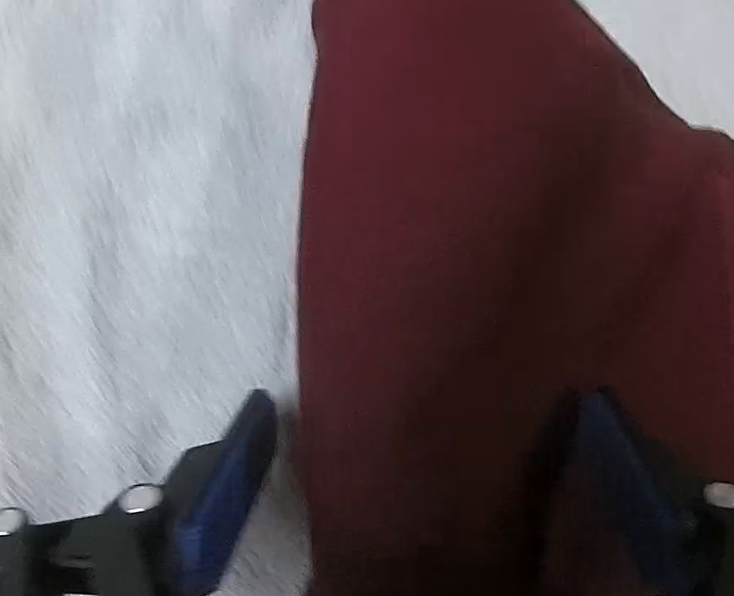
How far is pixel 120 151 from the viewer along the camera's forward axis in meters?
0.117

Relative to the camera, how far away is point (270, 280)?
5.18 inches

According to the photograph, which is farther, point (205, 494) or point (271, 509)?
point (271, 509)

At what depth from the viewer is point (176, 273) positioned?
4.73 inches

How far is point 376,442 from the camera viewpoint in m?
0.109

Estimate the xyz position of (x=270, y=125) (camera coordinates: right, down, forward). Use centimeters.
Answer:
(-2.8, -4.8, 13.6)

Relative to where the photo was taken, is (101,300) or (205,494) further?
(101,300)

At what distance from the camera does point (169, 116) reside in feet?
0.404

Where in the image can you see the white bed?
(17, 109)

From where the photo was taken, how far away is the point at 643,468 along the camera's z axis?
82 millimetres

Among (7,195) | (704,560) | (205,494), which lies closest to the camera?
(704,560)

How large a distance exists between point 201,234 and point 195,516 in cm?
7.1

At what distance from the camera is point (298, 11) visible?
0.145 metres

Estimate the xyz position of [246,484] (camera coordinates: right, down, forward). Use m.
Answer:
(-0.025, 0.038, 0.098)

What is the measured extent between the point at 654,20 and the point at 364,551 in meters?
0.361

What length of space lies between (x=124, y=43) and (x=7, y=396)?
0.318 ft

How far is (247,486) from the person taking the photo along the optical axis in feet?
0.322

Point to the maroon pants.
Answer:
(499, 225)

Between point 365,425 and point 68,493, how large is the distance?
0.075 m
